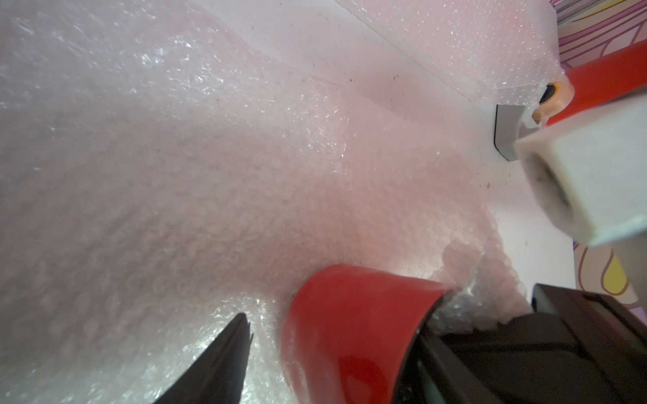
Could you figure out which of point (x=509, y=311) and point (x=219, y=224) is farther away?
A: point (x=219, y=224)
B: point (x=509, y=311)
Answer: A: point (x=219, y=224)
Camera-to-point (x=177, y=99) range?
A: 1.1 in
B: 0.5 in
C: 4.7 in
D: 2.3 in
Answer: C: 4.7 in
Please report the distance between the lens and point (x=416, y=69).
A: 15.0 in
B: 8.8 in
Answer: B: 8.8 in
